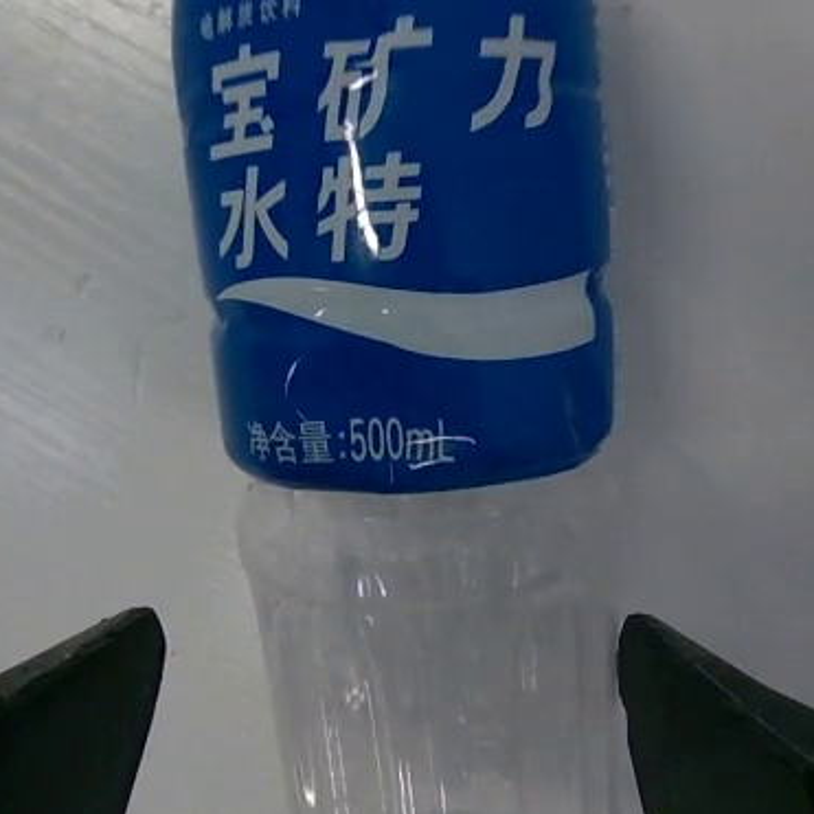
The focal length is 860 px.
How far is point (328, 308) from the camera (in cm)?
10.8
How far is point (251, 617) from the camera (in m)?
0.198
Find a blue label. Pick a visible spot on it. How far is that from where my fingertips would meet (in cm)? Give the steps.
Where the fingertips would meet: pixel (384, 631), depth ≈ 14.9 cm
Blue label: pixel (396, 154), depth ≈ 10.0 cm
Forward = object depth - fingertip depth = 10.0 - 14.9 = -4.9 cm
Right of the fingertips ≈ 0.3 cm
Down from the fingertips ≈ -6.2 cm
Straight-line distance = sqrt(forward^2 + right^2 + down^2) = sqrt((-4.9)^2 + 0.3^2 + (-6.2)^2) = 7.9 cm
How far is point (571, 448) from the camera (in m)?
0.119
